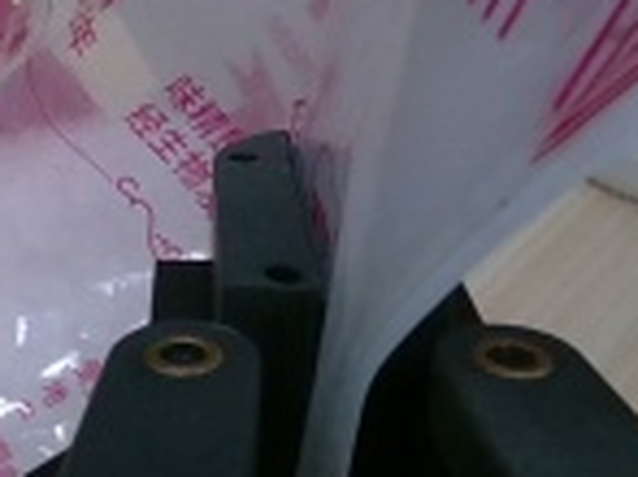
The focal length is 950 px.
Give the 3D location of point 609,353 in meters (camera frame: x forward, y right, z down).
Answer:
(0.219, 0.065, 0.026)

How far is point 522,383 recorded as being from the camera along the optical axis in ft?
0.246

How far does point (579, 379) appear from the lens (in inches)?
2.97

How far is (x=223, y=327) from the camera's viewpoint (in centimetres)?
7.8

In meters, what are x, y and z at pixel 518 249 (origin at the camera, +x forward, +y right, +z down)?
(0.234, 0.048, 0.002)

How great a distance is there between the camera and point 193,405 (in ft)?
0.226

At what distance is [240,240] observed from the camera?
0.089 m

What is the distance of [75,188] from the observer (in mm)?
143

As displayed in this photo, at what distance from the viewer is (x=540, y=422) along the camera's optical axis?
7.0cm

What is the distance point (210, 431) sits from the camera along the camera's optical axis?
6.6 cm

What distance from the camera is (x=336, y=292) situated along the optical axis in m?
0.086
